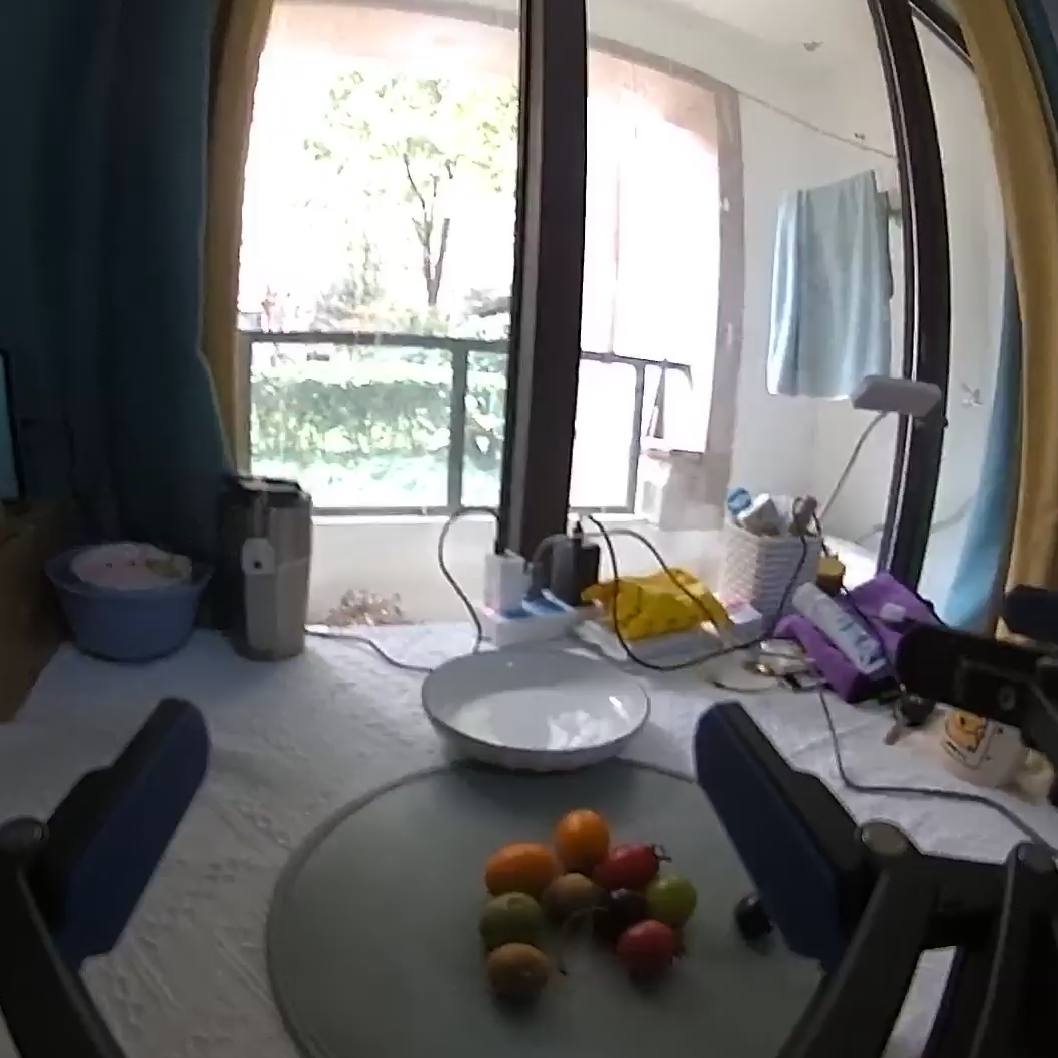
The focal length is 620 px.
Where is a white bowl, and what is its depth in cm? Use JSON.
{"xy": [542, 712], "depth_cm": 48.6}
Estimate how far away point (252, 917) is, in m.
0.264
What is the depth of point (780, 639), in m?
0.574
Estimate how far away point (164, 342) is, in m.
0.477
